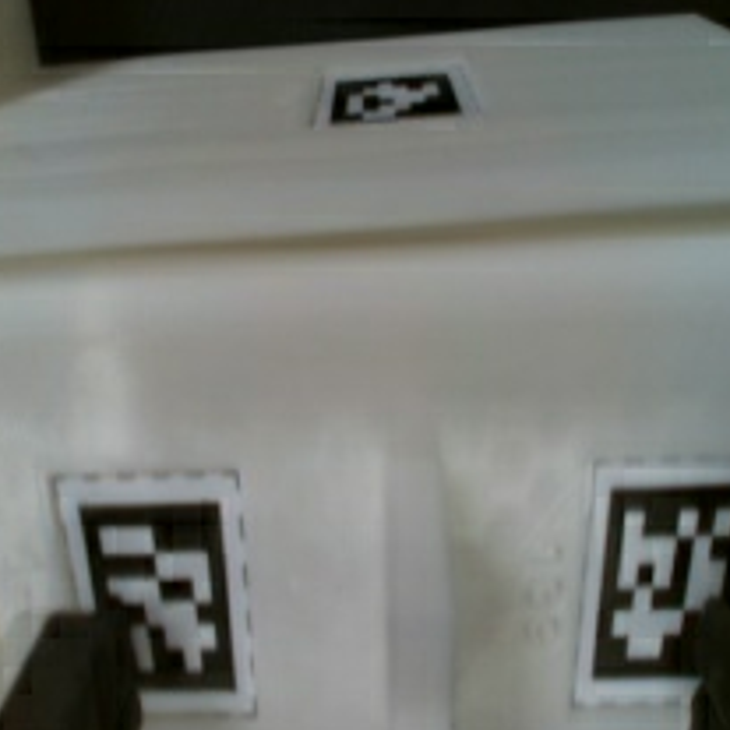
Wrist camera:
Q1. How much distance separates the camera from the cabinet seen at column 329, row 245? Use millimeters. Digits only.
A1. 69

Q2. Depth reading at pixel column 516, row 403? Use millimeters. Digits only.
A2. 73

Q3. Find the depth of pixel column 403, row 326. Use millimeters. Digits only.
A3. 71

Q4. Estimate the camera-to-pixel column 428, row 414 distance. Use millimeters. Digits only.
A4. 74

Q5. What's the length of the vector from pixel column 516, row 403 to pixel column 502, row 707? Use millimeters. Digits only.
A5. 30

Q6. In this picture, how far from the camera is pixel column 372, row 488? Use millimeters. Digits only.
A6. 77

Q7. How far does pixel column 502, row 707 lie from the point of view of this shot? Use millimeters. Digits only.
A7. 86

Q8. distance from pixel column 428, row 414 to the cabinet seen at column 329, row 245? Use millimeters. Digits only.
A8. 18

